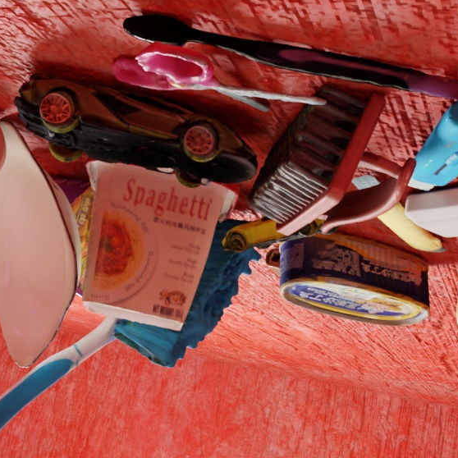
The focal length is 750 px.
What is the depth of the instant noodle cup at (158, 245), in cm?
57.9
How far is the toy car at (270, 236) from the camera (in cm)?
59.8
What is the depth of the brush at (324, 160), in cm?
45.5
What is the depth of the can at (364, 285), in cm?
68.9
